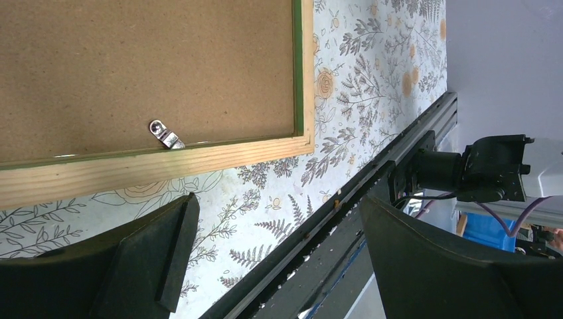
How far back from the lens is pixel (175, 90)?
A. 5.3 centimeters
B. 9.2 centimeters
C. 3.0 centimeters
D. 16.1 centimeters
D
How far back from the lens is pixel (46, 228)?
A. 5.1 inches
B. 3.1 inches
A
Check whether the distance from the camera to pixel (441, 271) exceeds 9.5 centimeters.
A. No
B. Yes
A
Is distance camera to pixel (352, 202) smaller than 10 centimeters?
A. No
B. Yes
A
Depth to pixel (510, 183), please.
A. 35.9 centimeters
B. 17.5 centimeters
A
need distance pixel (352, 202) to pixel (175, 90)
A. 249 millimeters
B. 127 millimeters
A
